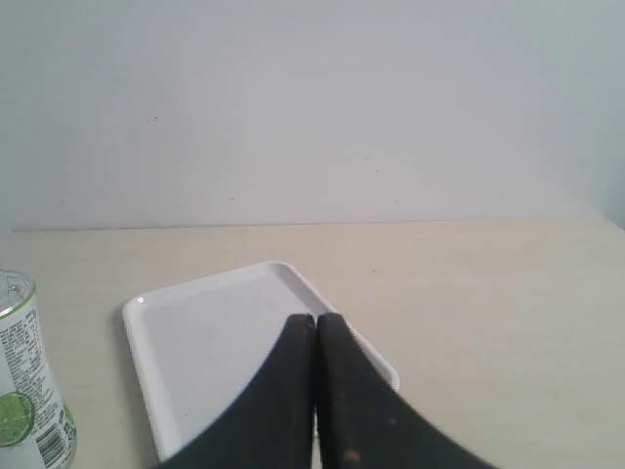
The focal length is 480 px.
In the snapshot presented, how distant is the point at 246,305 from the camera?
20.31 inches

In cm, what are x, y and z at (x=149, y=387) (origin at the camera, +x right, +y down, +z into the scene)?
(-13.3, 14.2, 40.1)

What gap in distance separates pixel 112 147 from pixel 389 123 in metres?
0.368

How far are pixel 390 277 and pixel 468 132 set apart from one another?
0.230 m

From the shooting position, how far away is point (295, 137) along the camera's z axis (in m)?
0.642

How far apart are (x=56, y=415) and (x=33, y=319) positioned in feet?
0.256

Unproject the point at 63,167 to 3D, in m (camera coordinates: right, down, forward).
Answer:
(-0.334, -0.065, 0.657)

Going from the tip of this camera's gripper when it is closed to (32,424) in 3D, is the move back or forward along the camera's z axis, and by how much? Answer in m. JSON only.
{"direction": "forward", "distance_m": 0.180}

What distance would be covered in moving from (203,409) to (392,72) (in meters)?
0.438

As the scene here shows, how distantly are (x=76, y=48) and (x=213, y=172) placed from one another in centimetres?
21.9

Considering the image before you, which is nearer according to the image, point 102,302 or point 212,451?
point 212,451

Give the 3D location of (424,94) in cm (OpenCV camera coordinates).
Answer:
(14.5, -15.5, 61.7)

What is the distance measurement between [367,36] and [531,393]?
1.372ft

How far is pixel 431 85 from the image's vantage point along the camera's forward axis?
2.007 ft

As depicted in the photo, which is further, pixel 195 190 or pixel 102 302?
pixel 195 190

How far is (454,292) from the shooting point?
0.538 metres

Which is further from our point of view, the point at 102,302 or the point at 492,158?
the point at 492,158

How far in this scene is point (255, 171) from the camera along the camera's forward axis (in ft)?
2.187

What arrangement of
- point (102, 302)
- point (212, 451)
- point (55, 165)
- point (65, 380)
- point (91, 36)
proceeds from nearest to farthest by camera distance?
1. point (212, 451)
2. point (65, 380)
3. point (102, 302)
4. point (91, 36)
5. point (55, 165)

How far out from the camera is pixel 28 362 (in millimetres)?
286

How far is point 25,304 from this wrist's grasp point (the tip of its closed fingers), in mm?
226

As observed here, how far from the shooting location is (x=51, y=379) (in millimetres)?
309

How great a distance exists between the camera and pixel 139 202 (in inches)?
27.03

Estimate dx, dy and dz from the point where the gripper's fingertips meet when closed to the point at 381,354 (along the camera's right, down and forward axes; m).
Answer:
(0.063, 0.094, 0.324)

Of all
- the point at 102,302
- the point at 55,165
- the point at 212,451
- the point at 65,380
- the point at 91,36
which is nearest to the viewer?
the point at 212,451

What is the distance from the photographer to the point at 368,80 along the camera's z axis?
1.988 feet

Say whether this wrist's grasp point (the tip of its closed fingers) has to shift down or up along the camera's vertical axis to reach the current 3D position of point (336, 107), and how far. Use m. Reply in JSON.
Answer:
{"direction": "up", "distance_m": 0.173}
